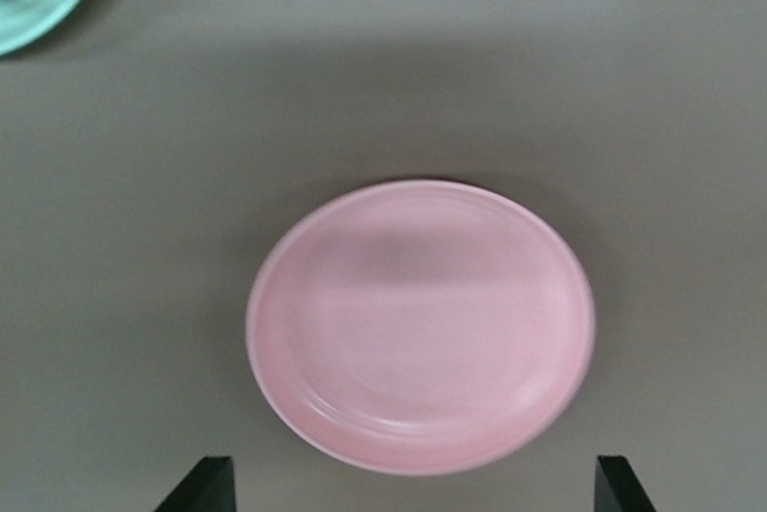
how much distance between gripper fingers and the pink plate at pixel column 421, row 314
20.7 cm
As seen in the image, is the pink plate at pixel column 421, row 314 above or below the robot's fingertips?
above
